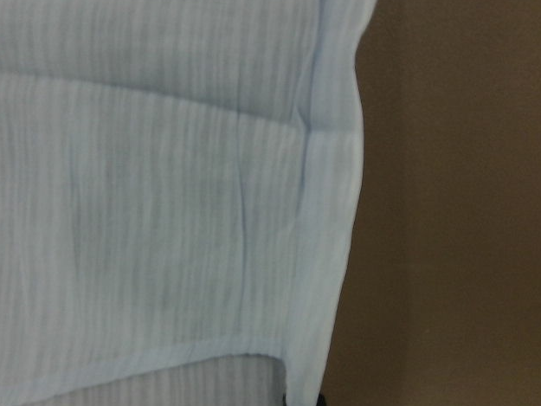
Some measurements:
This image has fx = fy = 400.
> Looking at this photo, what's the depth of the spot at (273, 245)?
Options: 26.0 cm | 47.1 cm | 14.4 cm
14.4 cm
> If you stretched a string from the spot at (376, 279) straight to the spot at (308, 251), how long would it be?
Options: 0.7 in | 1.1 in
1.1 in
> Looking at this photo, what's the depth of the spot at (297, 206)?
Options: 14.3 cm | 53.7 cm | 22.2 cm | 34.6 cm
14.3 cm
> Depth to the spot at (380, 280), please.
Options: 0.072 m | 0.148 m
0.148 m
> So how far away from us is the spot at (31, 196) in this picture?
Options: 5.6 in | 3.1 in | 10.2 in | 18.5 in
5.6 in
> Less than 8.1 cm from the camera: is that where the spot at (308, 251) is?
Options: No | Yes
No
